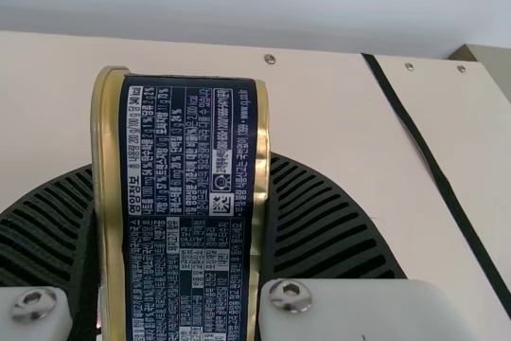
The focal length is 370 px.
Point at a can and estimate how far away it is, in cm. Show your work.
Pixel: (181, 151)
Edge pixels: (96, 213), (264, 208)
Apparent size = sqrt((264 - 96)**2 + (213 - 208)**2) = 168 px
Physical size ~ 4.7 cm
Distance from the camera = focal length * physical size / apparent size = 370 * 4.7 / 168 = 10.4 cm
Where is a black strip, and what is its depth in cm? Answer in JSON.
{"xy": [484, 260], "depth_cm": 40.3}
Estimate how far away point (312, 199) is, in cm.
10.3
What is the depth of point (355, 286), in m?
0.07
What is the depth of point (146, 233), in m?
0.10
